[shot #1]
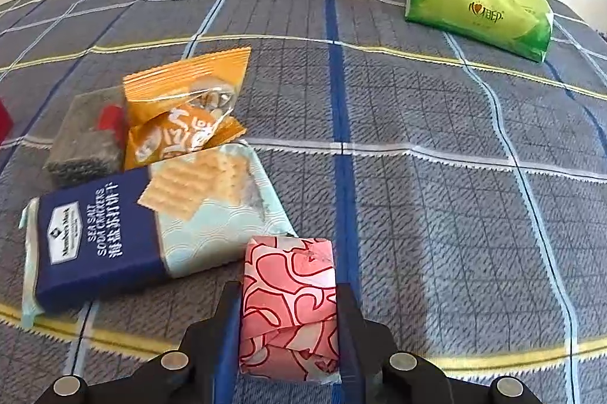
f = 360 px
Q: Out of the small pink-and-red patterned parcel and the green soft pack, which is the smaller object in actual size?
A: the small pink-and-red patterned parcel
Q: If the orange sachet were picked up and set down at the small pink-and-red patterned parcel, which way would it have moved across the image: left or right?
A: right
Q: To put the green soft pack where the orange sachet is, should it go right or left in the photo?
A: left
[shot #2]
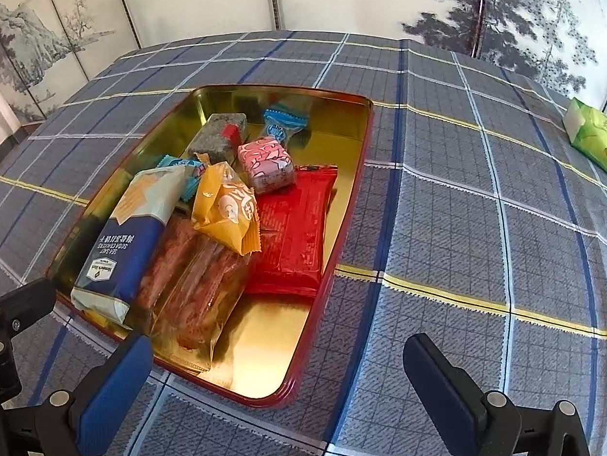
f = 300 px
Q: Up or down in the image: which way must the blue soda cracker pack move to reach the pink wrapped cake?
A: up
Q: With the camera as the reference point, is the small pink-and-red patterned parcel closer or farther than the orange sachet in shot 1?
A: closer
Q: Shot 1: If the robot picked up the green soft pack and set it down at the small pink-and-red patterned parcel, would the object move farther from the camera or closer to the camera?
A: closer
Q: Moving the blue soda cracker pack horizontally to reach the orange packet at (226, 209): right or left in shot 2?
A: right
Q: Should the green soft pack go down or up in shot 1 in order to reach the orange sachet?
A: down
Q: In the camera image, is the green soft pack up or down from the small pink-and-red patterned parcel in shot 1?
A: up
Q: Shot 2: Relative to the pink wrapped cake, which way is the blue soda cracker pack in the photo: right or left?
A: left
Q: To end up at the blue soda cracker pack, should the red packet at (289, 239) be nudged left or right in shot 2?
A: left
